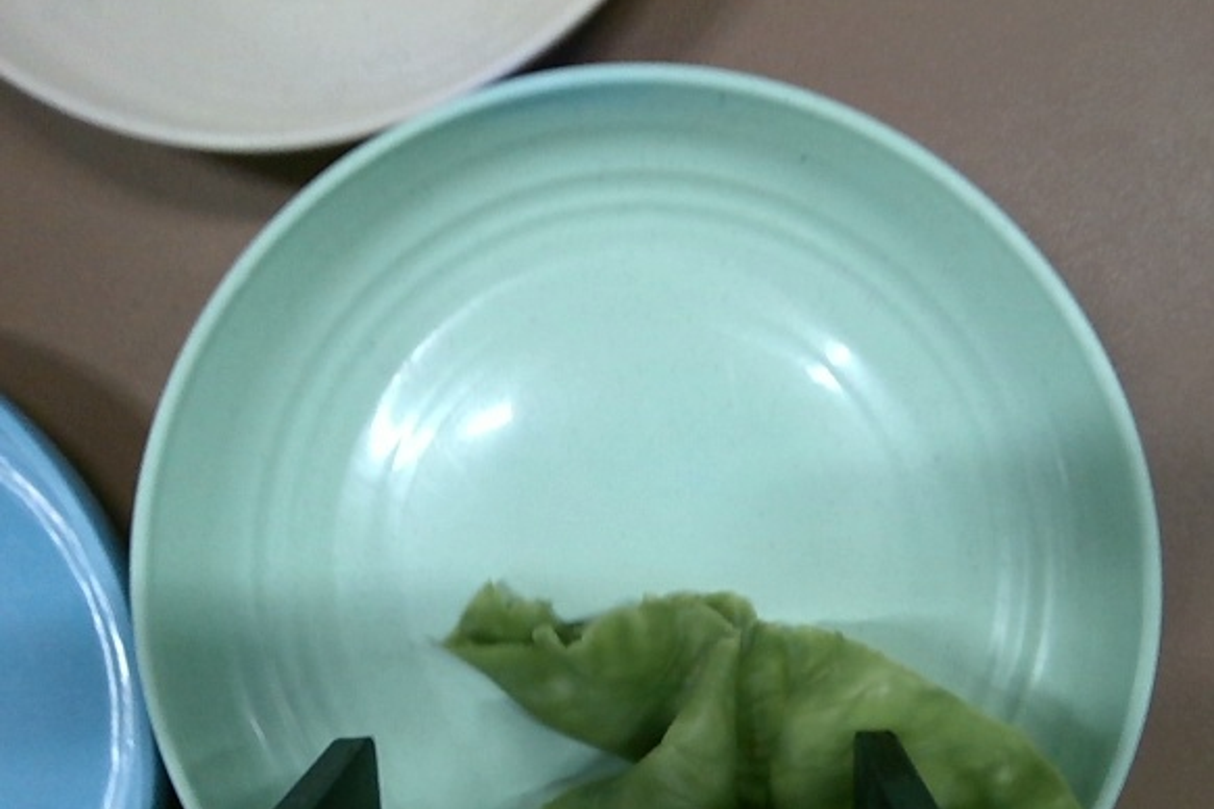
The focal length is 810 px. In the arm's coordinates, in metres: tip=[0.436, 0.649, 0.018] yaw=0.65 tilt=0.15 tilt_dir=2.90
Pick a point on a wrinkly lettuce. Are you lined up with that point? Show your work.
Wrinkly lettuce: pixel (751, 782)
Where the gripper would land: (619, 745)
Error right in the image ≈ 0.027 m
Error up in the image ≈ -0.003 m
Image right, in the arm's axes = (cos(yaw), sin(yaw)) = (cos(0.65), sin(0.65)) = (0.796, 0.605)
Image up, in the arm's axes = (-sin(yaw), cos(yaw)) = (-0.605, 0.796)
Move = error right × image right + error up × image up = 0.027 × (0.796, 0.605) + (-0.003) × (-0.605, 0.796) = (0.023, 0.014) m
New position = tip + move = (0.436, 0.649) + (0.023, 0.014) = (0.459, 0.663) m
Distance to move = √(0.023² + 0.014²) = 0.027 m
Lined up (within 0.02 m)? 0.027 ≥ 0.02, so no
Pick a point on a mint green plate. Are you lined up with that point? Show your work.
Mint green plate: pixel (626, 322)
Where the gripper would land: (619, 745)
Error right in the image ≈ 0.002 m
Error up in the image ≈ 0.087 m
Image right, in the arm's axes = (cos(yaw), sin(yaw)) = (cos(0.65), sin(0.65)) = (0.796, 0.605)
Image up, in the arm's axes = (-sin(yaw), cos(yaw)) = (-0.605, 0.796)
Move = error right × image right + error up × image up = 0.002 × (0.796, 0.605) + 0.087 × (-0.605, 0.796) = (-0.051, 0.070) m
New position = tip + move = (0.436, 0.649) + (-0.051, 0.070) = (0.385, 0.719) m
Distance to move = √((-0.051)² + 0.070²) = 0.087 m
Lined up (within 0.02 m)? 0.087 ≥ 0.02, so no
